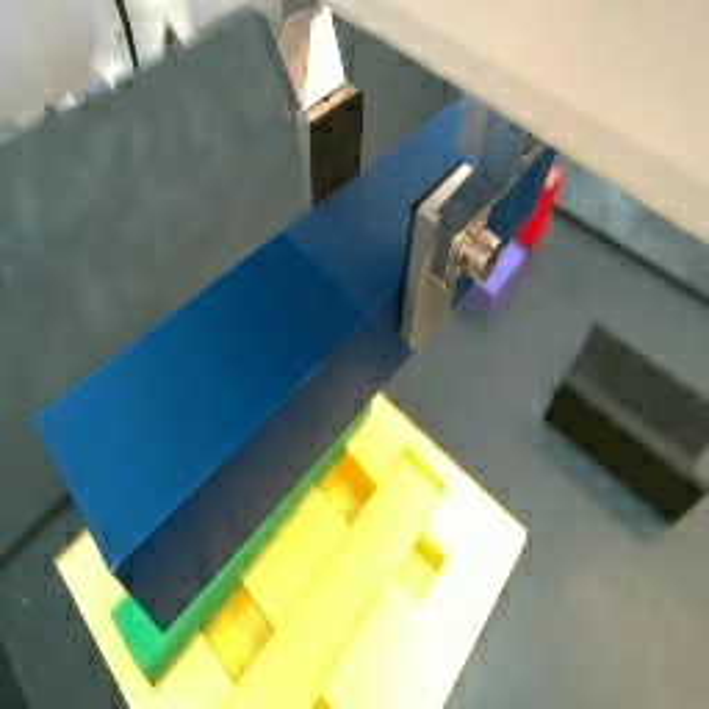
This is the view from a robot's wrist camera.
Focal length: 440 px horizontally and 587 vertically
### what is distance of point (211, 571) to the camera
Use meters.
Point (211, 571) sits about 0.124 m away.

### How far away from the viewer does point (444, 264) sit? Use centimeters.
The camera is 11.9 cm from point (444, 264).

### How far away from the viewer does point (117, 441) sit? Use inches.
Somewhere near 4.1 in.

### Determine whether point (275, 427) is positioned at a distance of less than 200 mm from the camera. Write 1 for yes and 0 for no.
1

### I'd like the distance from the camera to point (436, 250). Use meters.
Its depth is about 0.119 m.

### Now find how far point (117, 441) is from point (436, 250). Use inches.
Roughly 3.5 in in a straight line.

